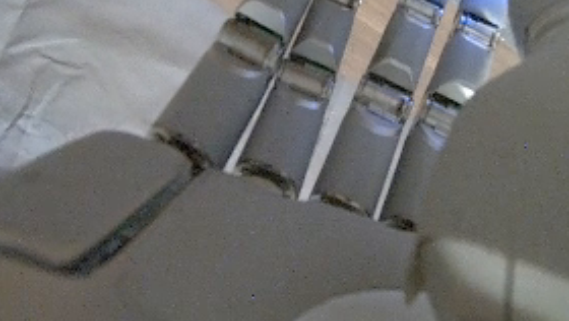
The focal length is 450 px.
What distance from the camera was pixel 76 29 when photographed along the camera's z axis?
0.370 meters

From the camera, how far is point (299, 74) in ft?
0.378

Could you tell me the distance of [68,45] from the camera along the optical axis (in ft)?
1.215

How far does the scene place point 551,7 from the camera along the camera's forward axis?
74 mm

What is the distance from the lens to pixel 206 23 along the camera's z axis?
0.403 meters
